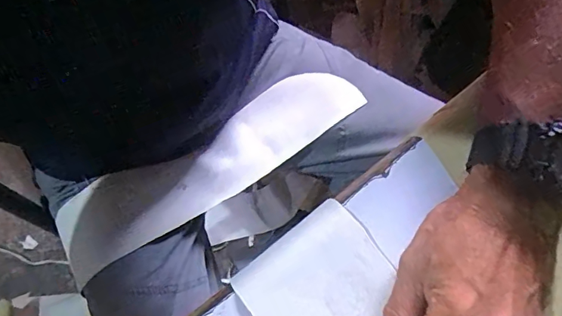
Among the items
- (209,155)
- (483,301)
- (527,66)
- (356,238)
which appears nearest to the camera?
(483,301)

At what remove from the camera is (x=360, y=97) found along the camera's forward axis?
55.4 centimetres

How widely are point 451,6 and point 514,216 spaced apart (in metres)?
1.088

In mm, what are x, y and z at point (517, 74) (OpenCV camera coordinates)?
(147, -52, 275)

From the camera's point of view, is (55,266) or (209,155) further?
(55,266)

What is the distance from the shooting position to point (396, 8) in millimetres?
1264

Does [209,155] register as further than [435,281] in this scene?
Yes

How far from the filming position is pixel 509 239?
0.856ft

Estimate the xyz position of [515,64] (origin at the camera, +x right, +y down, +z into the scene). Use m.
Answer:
(0.146, -0.058, 0.276)

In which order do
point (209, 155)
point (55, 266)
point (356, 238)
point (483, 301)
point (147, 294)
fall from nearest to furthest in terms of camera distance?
point (483, 301) → point (356, 238) → point (147, 294) → point (209, 155) → point (55, 266)

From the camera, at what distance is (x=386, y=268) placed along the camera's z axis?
304 millimetres

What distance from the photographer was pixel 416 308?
272mm

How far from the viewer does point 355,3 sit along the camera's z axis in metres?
1.292

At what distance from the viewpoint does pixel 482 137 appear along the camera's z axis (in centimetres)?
29.4

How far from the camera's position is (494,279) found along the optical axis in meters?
0.250

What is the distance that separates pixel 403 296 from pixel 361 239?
49 mm

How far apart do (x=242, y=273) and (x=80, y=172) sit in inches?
12.08

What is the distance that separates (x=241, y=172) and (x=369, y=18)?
2.935 ft

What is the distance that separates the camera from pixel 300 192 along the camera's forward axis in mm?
1092

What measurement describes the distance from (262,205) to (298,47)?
0.570 meters

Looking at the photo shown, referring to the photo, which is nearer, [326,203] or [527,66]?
[527,66]

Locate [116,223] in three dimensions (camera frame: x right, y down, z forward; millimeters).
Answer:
(-193, 77, 522)

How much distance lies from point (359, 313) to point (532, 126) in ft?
0.520
